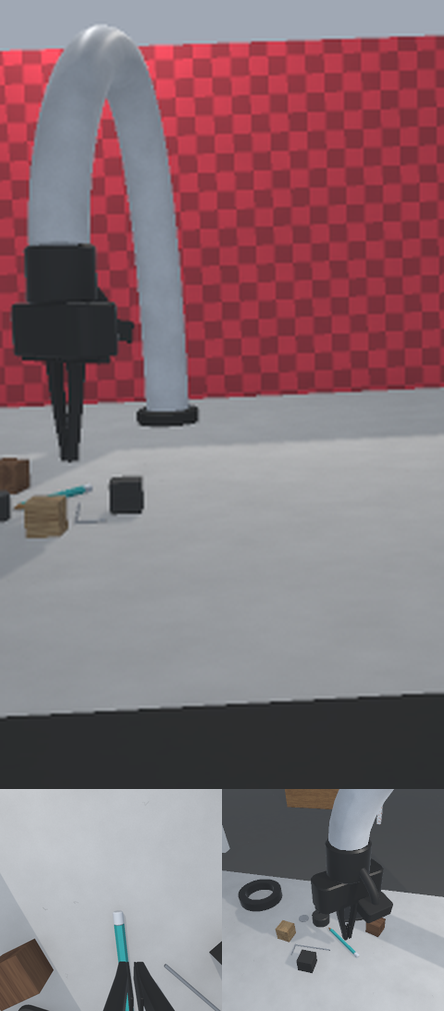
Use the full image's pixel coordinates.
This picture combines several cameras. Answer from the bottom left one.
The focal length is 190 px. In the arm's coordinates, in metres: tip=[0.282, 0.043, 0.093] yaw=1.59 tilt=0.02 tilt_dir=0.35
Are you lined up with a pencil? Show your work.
Pencil: pixel (121, 940)
Spot straight below the gripper: (127, 945)
Error right in the picture ≈ -0.006 m
Error up in the picture ≈ 0.008 m
Picture right, in the arm's axes = (cos(yaw), sin(yaw)) = (cos(1.59), sin(1.59)) = (-0.019, 1.000)
Picture up, in the arm's axes = (-sin(yaw), cos(yaw)) = (-1.000, -0.019)
Move = error right × picture right + error up × picture up = -0.006 × (-0.019, 1.000) + 0.008 × (-1.000, -0.019) = (-0.008, -0.006) m
Goal = tip + move = (0.282, 0.043) + (-0.008, -0.006) = (0.274, 0.037) m
Distance to move = √((-0.008)² + (-0.006)²) = 0.010 m
Lined up (within 0.02 m)? 0.010 < 0.02, so yes
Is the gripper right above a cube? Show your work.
Cube: pixel (16, 975)
Spot straight below the gripper: (127, 945)
Error right in the picture ≈ -0.079 m
Error up in the picture ≈ -0.008 m
Picture right, in the arm's axes = (cos(yaw), sin(yaw)) = (cos(1.59), sin(1.59)) = (-0.019, 1.000)
Picture up, in the arm's axes = (-sin(yaw), cos(yaw)) = (-1.000, -0.019)
Move = error right × picture right + error up × picture up = -0.079 × (-0.019, 1.000) + (-0.008) × (-1.000, -0.019) = (0.010, -0.079) m
Goal = tip + move = (0.282, 0.043) + (0.010, -0.079) = (0.292, -0.036) m
Distance to move = √(0.010² + (-0.079)²) = 0.080 m
Lined up (within 0.02 m)? 0.080 ≥ 0.02, so no
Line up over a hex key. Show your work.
Hex key: pixel (201, 995)
Spot straight below the gripper: (127, 945)
Error right in the picture ≈ 0.065 m
Error up in the picture ≈ -0.044 m
Picture right, in the arm's axes = (cos(yaw), sin(yaw)) = (cos(1.59), sin(1.59)) = (-0.019, 1.000)
Picture up, in the arm's axes = (-sin(yaw), cos(yaw)) = (-1.000, -0.019)
Move = error right × picture right + error up × picture up = 0.065 × (-0.019, 1.000) + (-0.044) × (-1.000, -0.019) = (0.043, 0.066) m
Goal = tip + move = (0.282, 0.043) + (0.043, 0.066) = (0.325, 0.109) m
Distance to move = √(0.043² + 0.066²) = 0.079 m
Already lined up (within 0.02 m)? 0.079 ≥ 0.02, so no
